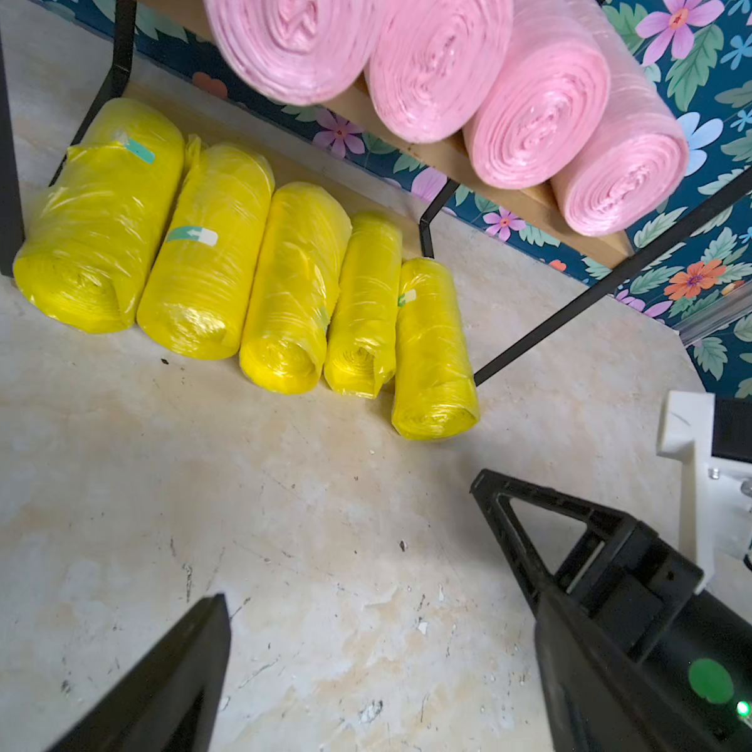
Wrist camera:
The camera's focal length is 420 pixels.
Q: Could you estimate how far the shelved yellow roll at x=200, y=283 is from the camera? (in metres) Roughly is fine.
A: It's about 0.22 m away.
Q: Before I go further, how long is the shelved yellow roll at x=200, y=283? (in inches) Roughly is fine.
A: That's around 5 in.
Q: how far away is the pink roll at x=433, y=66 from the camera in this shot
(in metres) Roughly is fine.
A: Depth: 0.12 m.
